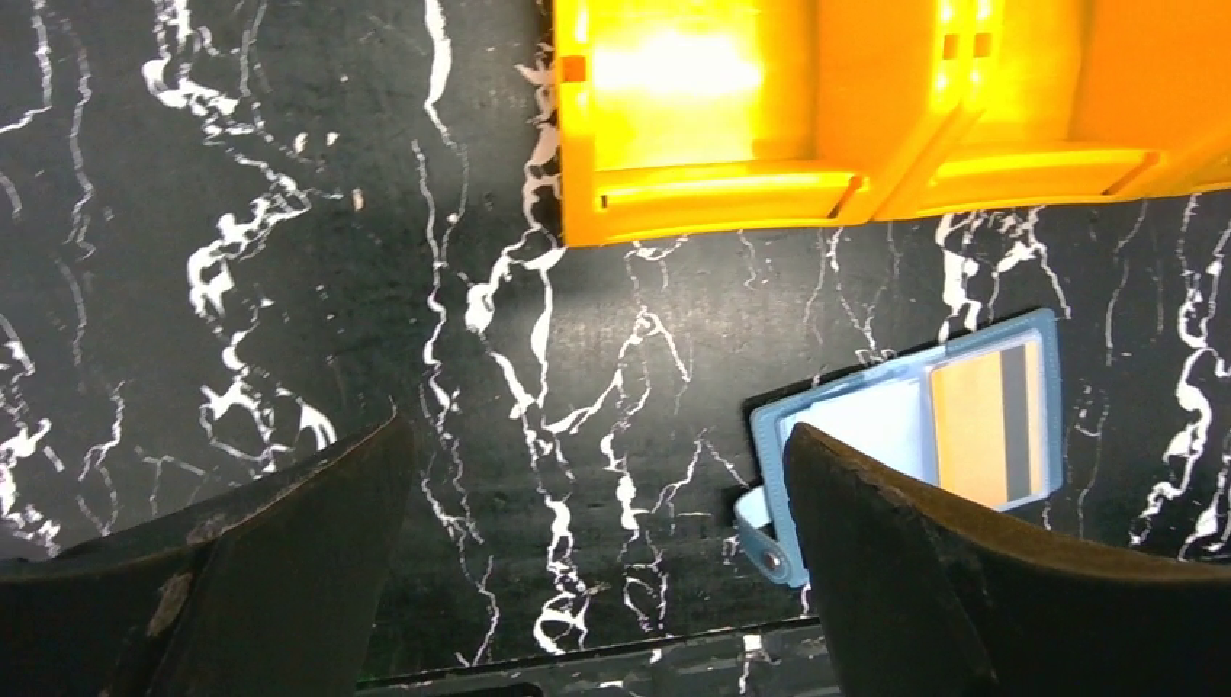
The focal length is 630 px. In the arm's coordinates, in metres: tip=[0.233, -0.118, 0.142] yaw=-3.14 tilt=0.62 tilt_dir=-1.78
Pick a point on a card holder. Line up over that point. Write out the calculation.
Card holder: pixel (870, 429)
Going straight down, the gripper lands at: (555, 316)
Error right in the image ≈ 0.146 m
Error up in the image ≈ -0.055 m
Image right, in the arm's axes = (cos(yaw), sin(yaw)) = (cos(-3.14), sin(-3.14)) = (-1.000, -0.002)
Image up, in the arm's axes = (-sin(yaw), cos(yaw)) = (0.002, -1.000)
Move = error right · image right + error up · image up = 0.146 · (-1.000, -0.002) + (-0.055) · (0.002, -1.000) = (-0.146, 0.055) m
Goal = tip + move = (0.233, -0.118) + (-0.146, 0.055) = (0.087, -0.063) m
Length of the move = √((-0.146)² + 0.055²) = 0.156 m
Lined up before the move (within 0.02 m)? 0.156 ≥ 0.02, so no
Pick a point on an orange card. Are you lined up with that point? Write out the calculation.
Orange card: pixel (995, 429)
Going straight down, the gripper lands at: (555, 316)
Error right in the image ≈ 0.214 m
Error up in the image ≈ -0.059 m
Image right, in the arm's axes = (cos(yaw), sin(yaw)) = (cos(-3.14), sin(-3.14)) = (-1.000, -0.002)
Image up, in the arm's axes = (-sin(yaw), cos(yaw)) = (0.002, -1.000)
Move = error right · image right + error up · image up = 0.214 · (-1.000, -0.002) + (-0.059) · (0.002, -1.000) = (-0.214, 0.059) m
Goal = tip + move = (0.233, -0.118) + (-0.214, 0.059) = (0.019, -0.059) m
Length of the move = √((-0.214)² + 0.059²) = 0.222 m
Lined up (within 0.02 m)? 0.222 ≥ 0.02, so no
